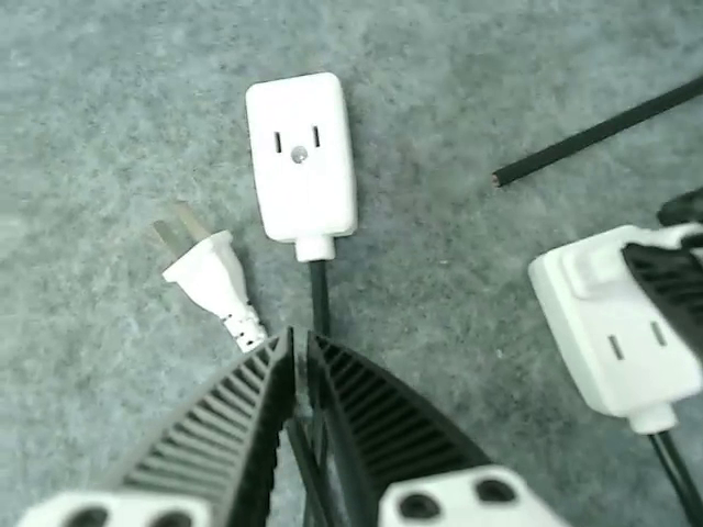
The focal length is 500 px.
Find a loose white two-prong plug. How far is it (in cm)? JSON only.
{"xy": [210, 269], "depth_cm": 14.5}
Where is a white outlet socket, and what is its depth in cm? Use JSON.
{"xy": [299, 154], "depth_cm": 14.2}
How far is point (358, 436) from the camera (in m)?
0.09
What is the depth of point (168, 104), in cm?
16.8
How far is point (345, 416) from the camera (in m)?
0.10
